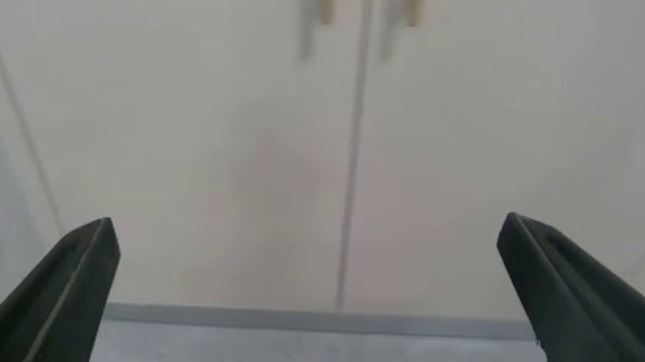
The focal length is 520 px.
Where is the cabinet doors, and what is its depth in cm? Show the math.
Position in the image: (243, 107)
Edges: (35, 137), (350, 137)
Size in the image = 350 - 35 = 315 px
Actual size: about 38.3 cm
Distance from the camera = focal length * actual size / size in the image = 520 * 38.3 / 315 = 63.2 cm
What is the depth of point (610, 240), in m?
0.688
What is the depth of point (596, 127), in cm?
57.9
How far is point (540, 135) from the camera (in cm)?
59.0
